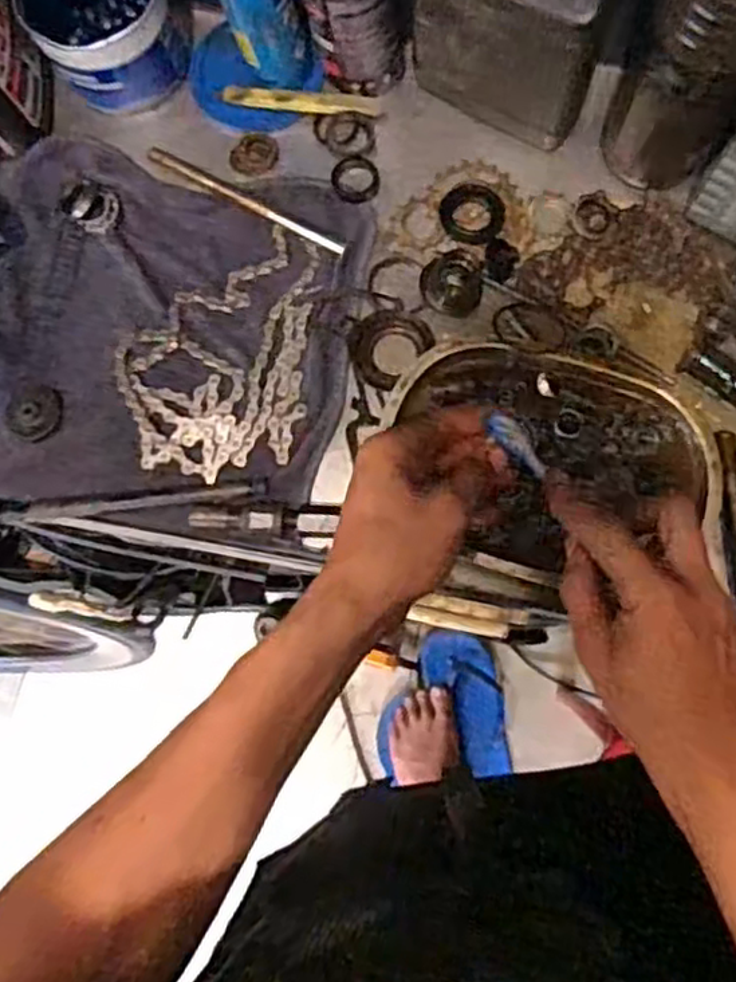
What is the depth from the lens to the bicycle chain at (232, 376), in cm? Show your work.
Opposite edges: (277, 234), (278, 468)
Real size across the view ≈ 16.6 cm
Size in pixels = √((278 − 277)² + (468 − 234)²) = 234 px
Focal length ≈ 850 px
Depth = focal length × real size ÷ size in pixels = 850 × 16.6 ÷ 234 = 60.3 cm
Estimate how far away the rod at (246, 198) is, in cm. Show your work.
Opposite edges: (148, 153), (344, 251)
Real size across the view ≈ 16.6 cm
Size in pixels = √((344 − 148)² + (251 − 153)²) = 219 px
Depth = focal length × real size ÷ size in pixels = 850 × 16.6 ÷ 219 = 64.4 cm
